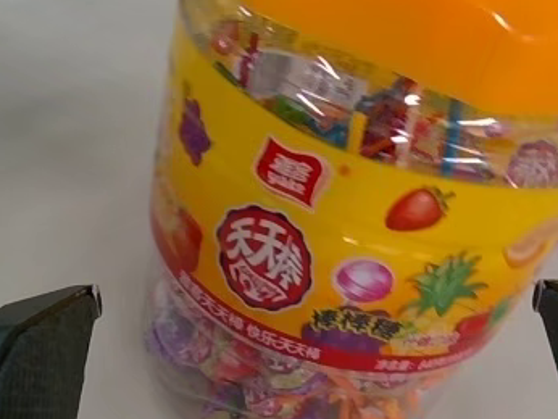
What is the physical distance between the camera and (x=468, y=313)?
159 millimetres

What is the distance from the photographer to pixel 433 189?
0.137 meters

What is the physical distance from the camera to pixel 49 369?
8.0 centimetres

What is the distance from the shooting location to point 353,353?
0.540 ft

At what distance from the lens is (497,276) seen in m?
0.153

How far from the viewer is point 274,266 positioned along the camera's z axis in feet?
0.514

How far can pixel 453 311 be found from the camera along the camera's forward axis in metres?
0.157

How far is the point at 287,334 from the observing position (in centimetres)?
16.7

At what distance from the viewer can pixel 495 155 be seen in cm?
13.6
